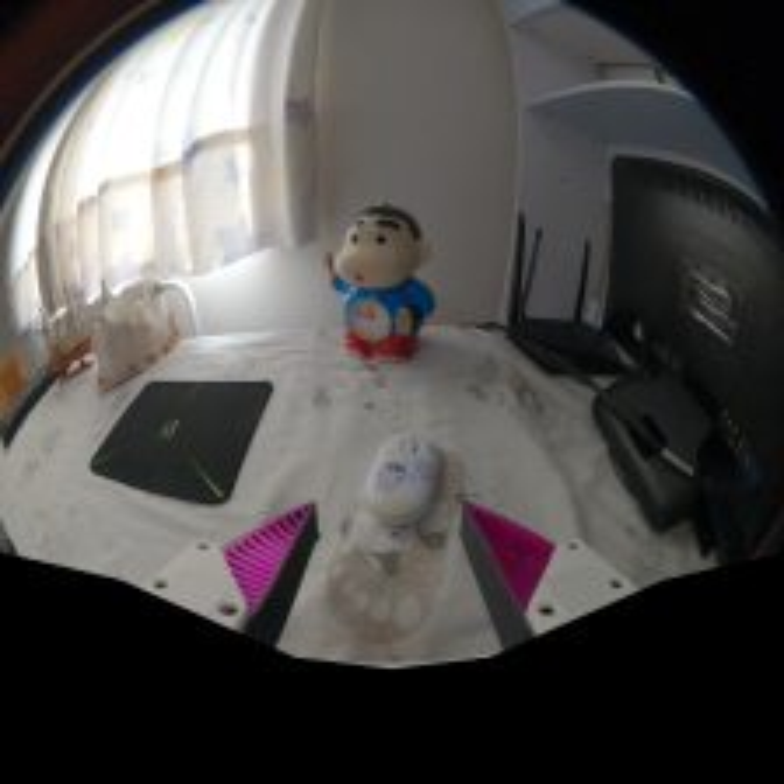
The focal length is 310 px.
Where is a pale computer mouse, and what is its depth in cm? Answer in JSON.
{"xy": [397, 495], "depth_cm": 24.4}
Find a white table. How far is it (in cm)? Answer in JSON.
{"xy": [351, 393], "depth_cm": 38.8}
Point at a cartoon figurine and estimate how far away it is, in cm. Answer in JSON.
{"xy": [383, 281], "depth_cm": 36.9}
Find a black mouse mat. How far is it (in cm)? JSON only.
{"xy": [190, 439], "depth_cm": 30.7}
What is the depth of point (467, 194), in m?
0.60
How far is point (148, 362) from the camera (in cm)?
43.3
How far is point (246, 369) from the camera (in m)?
0.43
